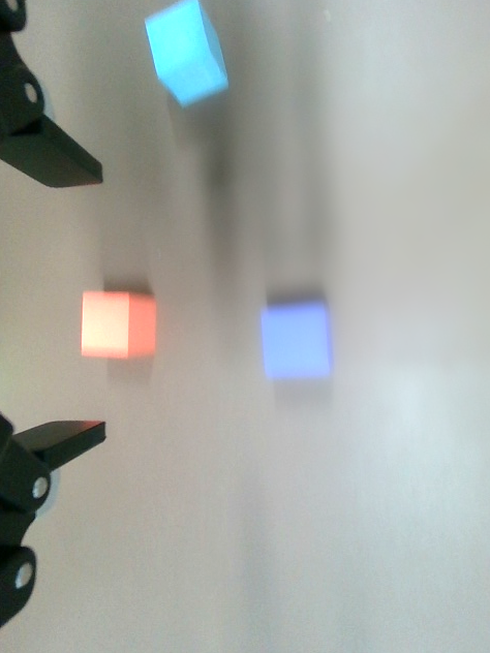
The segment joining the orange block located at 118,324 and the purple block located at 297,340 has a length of twenty centimetres.
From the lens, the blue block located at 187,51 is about forty centimetres away.
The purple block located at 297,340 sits thirty-eight centimetres from the camera.
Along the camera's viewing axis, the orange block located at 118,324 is forty-three centimetres out.
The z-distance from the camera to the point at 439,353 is thirty-nine centimetres.
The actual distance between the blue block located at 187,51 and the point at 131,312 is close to twenty-seven centimetres.
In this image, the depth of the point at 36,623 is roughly fifty-four centimetres.
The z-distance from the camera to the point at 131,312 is forty-four centimetres.
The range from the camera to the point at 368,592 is forty-one centimetres.
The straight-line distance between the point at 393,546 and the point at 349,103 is forty-six centimetres.
